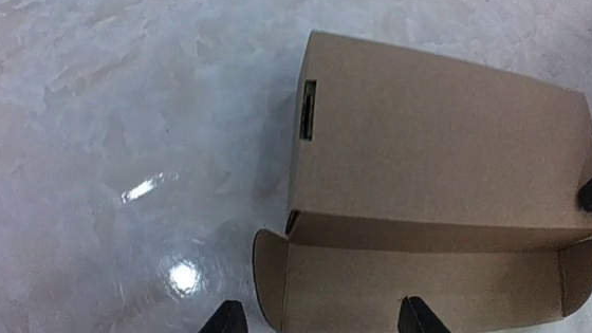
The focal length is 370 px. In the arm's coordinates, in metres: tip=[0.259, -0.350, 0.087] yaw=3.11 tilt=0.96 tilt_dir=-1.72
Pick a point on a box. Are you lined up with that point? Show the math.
Box: at (439, 169)
Going straight down, the gripper lands at: (292, 315)
Offset right in the picture ≈ 0.059 m
Offset up in the picture ≈ 0.059 m
Picture right, in the arm's axes = (cos(yaw), sin(yaw)) = (cos(3.11), sin(3.11)) = (-1.000, 0.032)
Picture up, in the arm's axes = (-sin(yaw), cos(yaw)) = (-0.032, -1.000)
Move = offset right × picture right + offset up × picture up = 0.059 × (-1.000, 0.032) + 0.059 × (-0.032, -1.000) = (-0.061, -0.057) m
Goal = tip + move = (0.259, -0.350) + (-0.061, -0.057) = (0.198, -0.407) m
Length of the move = √((-0.061)² + (-0.057)²) = 0.083 m
Lined up (within 0.02 m)? 0.083 ≥ 0.02, so no
